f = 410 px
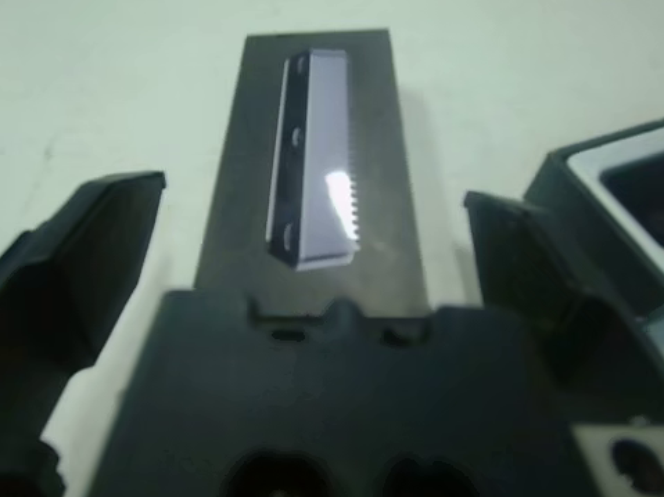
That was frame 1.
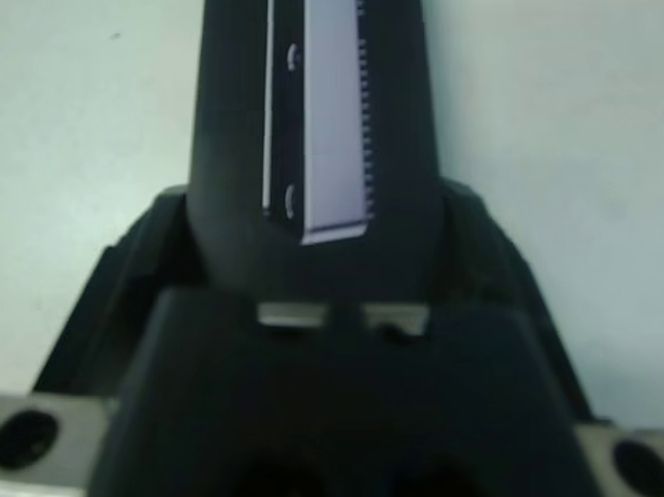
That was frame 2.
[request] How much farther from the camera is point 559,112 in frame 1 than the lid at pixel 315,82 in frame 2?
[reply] 5.7 centimeters
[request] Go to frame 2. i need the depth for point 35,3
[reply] 13.6 centimeters
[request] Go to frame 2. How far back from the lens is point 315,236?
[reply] 9.0 centimeters
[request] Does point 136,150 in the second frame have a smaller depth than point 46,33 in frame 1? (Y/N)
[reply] Y
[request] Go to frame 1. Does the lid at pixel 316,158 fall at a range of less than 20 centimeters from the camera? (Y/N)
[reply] Y
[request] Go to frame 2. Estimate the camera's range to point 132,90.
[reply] 12.9 centimeters
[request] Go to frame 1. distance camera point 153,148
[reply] 15.1 centimeters
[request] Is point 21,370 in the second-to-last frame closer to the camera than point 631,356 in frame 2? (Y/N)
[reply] Y
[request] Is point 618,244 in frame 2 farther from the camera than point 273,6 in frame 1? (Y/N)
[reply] N
